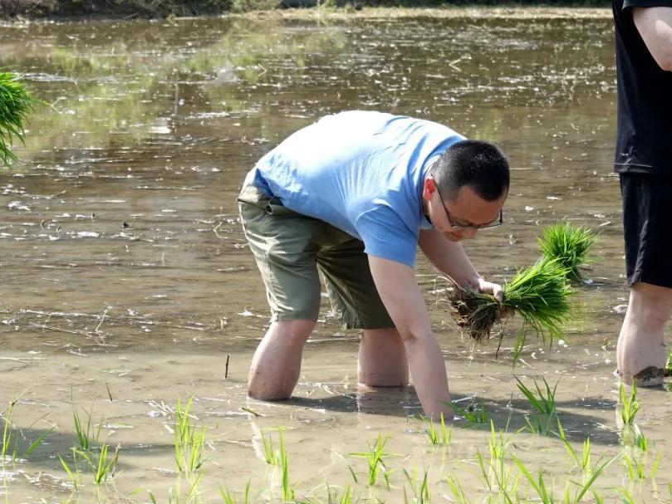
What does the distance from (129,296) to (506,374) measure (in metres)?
2.31

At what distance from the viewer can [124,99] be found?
22204mm

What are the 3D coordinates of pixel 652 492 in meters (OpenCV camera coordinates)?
(0.78, 0.59, 5.81)

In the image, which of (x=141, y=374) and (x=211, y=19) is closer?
(x=141, y=374)

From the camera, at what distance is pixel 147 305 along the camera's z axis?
1003 centimetres

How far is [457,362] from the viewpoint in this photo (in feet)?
28.8

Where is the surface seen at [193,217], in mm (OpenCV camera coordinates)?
(-780, -186, 12952)

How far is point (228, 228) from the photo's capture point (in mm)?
12505

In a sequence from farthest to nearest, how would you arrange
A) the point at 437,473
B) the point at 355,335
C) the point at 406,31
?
the point at 406,31
the point at 355,335
the point at 437,473

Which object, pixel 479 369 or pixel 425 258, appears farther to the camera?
pixel 425 258

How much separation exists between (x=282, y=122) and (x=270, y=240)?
1157 centimetres

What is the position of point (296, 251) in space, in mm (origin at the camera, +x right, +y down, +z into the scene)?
(-131, -3, 7794)

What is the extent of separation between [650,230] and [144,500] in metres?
2.50

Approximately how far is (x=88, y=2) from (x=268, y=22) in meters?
3.41

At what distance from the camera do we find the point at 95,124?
19141 millimetres

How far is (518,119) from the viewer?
1977 centimetres

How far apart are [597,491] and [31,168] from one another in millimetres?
10041

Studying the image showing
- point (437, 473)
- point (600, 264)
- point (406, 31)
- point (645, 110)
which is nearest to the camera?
point (437, 473)

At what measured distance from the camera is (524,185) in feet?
47.8

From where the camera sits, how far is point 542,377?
8330 mm

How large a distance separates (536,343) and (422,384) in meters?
2.33

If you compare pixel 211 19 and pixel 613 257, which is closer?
pixel 613 257

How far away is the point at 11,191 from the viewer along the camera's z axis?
46.4 ft
